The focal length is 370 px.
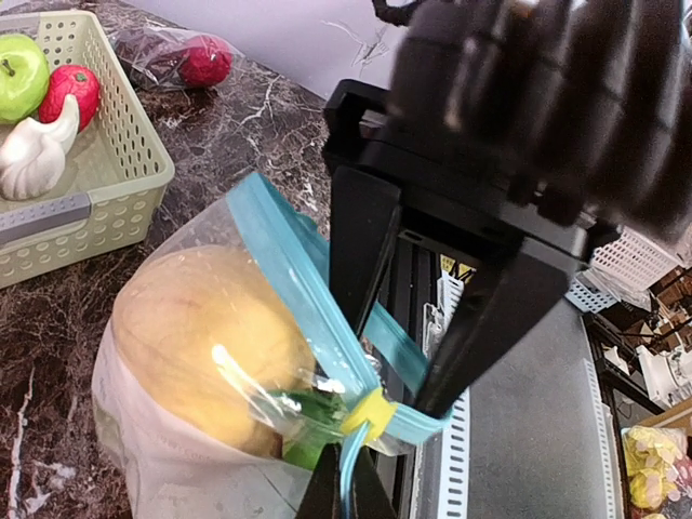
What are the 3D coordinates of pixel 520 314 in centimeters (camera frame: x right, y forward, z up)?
(5.3, 9.8, -1.5)

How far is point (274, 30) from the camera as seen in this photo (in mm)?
575

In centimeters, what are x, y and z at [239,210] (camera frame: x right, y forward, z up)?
(-2.7, 10.1, 1.4)

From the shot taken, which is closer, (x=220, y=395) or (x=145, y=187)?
(x=220, y=395)

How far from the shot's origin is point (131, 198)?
0.217m

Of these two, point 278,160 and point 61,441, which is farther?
point 278,160

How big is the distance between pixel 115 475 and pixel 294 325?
0.597 feet

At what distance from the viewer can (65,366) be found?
0.632 feet

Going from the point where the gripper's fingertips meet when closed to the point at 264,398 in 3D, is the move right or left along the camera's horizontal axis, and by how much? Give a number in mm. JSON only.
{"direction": "left", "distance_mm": 22}

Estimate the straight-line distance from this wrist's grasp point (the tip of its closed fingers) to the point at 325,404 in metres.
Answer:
0.016

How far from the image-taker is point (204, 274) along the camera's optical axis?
104 mm

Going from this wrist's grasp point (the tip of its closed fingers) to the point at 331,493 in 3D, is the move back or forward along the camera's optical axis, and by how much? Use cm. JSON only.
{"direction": "back", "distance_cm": 2.5}

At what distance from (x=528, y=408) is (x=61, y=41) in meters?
0.710

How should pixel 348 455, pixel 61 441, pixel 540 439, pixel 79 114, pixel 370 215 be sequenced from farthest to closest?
pixel 540 439 > pixel 79 114 > pixel 61 441 > pixel 370 215 > pixel 348 455

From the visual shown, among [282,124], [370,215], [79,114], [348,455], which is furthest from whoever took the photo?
[282,124]

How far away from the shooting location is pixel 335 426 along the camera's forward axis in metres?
0.094

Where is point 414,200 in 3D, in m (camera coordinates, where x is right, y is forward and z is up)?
(0.023, 0.107, 0.018)

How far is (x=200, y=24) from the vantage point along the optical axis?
0.567 m

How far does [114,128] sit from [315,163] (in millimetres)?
252

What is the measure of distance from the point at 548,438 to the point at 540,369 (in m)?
0.106

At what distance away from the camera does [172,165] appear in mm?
227

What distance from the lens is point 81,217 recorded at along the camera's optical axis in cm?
18.4

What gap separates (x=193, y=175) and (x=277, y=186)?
0.314 feet

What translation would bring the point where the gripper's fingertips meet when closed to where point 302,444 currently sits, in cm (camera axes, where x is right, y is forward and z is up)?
(-1.2, 0.1, 0.4)

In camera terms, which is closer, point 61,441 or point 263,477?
point 263,477

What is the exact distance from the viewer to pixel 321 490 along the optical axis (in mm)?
68

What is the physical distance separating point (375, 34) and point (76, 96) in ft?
1.655
